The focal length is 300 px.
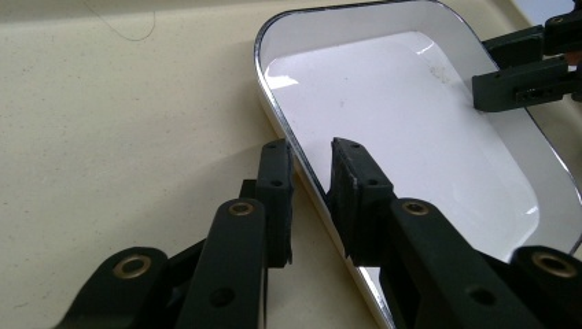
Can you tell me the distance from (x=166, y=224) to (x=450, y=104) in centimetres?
16.4

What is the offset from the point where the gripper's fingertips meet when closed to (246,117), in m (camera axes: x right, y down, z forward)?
(-0.029, -0.022, 0.013)

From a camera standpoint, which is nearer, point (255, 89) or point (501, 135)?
point (255, 89)

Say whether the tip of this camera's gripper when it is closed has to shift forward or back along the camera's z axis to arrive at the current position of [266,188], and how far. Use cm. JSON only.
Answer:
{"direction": "back", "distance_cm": 3.6}

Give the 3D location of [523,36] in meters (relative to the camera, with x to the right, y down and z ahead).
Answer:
(0.136, -0.075, 0.173)

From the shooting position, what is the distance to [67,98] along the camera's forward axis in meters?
0.101

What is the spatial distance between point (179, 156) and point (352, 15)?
0.104 m

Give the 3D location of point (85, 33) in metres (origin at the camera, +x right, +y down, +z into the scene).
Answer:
(-0.078, -0.050, 0.112)

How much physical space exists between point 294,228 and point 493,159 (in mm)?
130

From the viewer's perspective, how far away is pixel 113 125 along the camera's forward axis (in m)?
0.103

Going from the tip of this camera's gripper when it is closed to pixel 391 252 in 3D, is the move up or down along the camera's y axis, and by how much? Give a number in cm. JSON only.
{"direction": "down", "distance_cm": 1.9}

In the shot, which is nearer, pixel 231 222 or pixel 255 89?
pixel 231 222

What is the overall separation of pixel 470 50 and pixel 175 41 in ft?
0.543

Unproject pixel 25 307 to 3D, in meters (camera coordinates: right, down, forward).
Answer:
(-0.069, 0.037, 0.077)

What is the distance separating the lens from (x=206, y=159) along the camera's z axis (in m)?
0.111

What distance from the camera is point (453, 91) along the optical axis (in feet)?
0.587

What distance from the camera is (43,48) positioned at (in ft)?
0.341

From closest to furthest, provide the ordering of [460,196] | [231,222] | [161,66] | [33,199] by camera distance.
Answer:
[231,222]
[33,199]
[161,66]
[460,196]

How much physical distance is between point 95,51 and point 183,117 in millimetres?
40

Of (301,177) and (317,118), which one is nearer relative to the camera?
(301,177)

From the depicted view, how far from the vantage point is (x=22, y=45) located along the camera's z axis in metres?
0.102

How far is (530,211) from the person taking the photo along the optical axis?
162mm

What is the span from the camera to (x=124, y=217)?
0.307 feet

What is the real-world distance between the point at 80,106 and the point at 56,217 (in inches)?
1.51

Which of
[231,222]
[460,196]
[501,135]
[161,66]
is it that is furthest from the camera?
[501,135]

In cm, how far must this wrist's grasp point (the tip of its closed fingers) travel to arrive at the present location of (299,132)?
2.0

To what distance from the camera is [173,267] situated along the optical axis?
0.062 m
